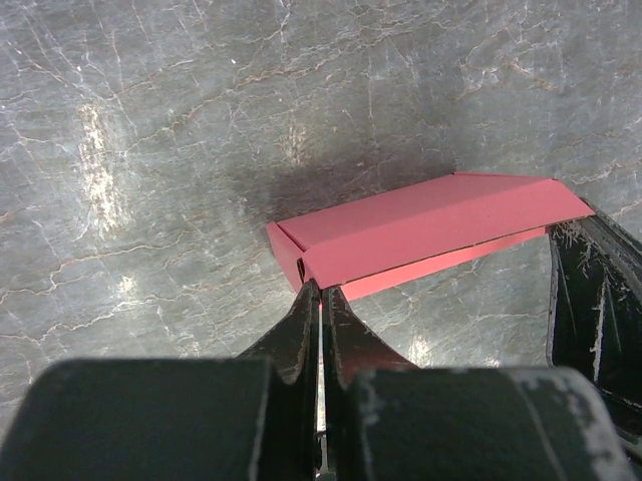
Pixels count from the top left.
1. In this picture, the paper box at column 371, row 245 is left of the gripper or right? Use a full sentence.
Relative to my fingers, the paper box is on my right.
2. After a 1 centimeter push forward along its pointing axis, is the end effector still shy of the paper box? Answer yes or no.
yes
